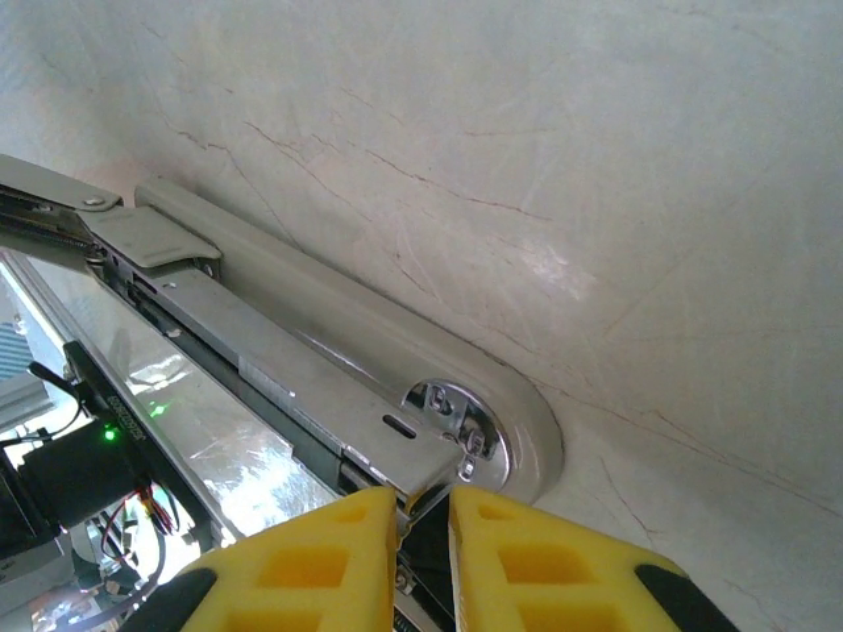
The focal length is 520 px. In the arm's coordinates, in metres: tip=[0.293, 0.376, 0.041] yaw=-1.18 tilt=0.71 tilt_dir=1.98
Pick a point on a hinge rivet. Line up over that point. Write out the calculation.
Hinge rivet: pixel (437, 398)
Going straight down, the gripper lands at: (428, 508)
Gap right in the picture ≈ -0.010 m
Gap up in the picture ≈ 0.010 m
Picture right, in the arm's axes = (cos(yaw), sin(yaw)) = (cos(-1.18), sin(-1.18)) = (0.381, -0.925)
Picture up, in the arm's axes = (-sin(yaw), cos(yaw)) = (0.925, 0.381)
Move = gap right × picture right + gap up × picture up = -0.010 × (0.381, -0.925) + 0.010 × (0.925, 0.381) = (0.005, 0.013) m
Target = tip + move = (0.293, 0.376) + (0.005, 0.013) = (0.298, 0.389) m
Distance to move = √(0.005² + 0.013²) = 0.014 m
Lined up already (within 0.02 m)? 0.014 < 0.02, so yes
